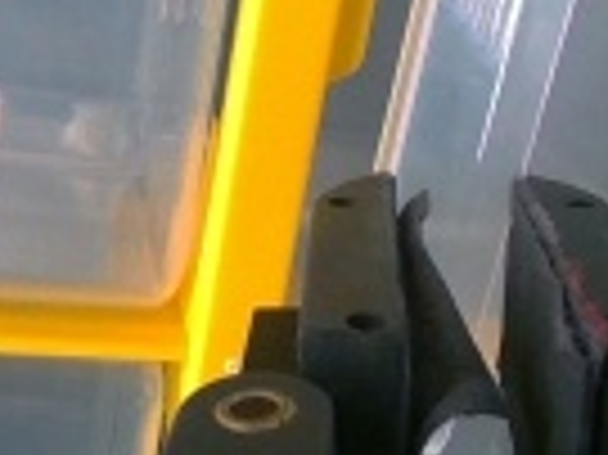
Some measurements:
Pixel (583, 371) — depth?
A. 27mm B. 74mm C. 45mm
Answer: B
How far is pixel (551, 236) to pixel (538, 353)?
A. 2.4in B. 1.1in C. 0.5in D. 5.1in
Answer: C
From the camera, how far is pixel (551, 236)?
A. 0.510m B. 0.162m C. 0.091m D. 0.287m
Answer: C
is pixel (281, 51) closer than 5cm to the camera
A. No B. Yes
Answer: A
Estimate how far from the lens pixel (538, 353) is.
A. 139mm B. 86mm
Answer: B
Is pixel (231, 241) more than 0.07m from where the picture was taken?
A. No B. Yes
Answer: B
